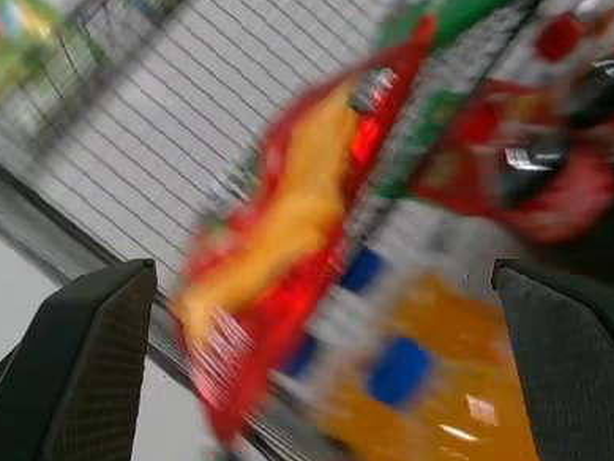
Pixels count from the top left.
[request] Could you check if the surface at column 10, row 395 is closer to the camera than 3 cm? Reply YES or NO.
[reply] NO
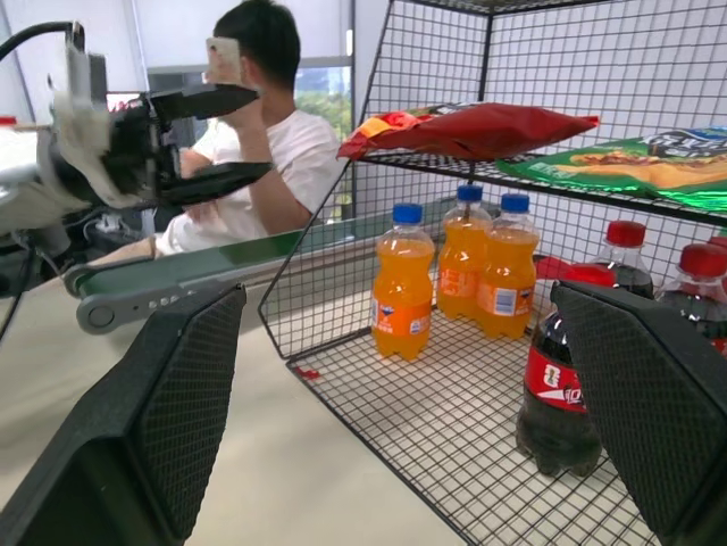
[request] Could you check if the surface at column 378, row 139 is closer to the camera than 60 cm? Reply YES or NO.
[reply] YES
